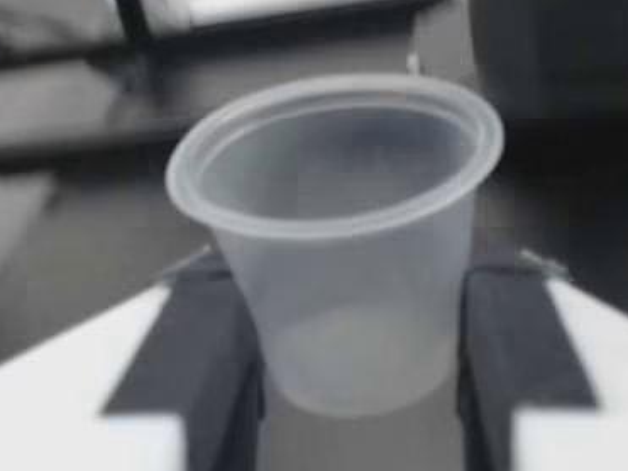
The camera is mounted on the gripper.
### how much farther is pixel (136, 205) compared to pixel (0, 339)
It's 0.089 m farther away.

### Quick one: depth of pixel (412, 459)?
That's 0.389 m.

### Which of pixel (12, 61) and pixel (78, 353) is the camera farther from?
Pixel (12, 61) lies farther out.

### Report the depth value at pixel (437, 421).
0.403 m from the camera.

### Find the depth of pixel (200, 310).
0.093 m or so.

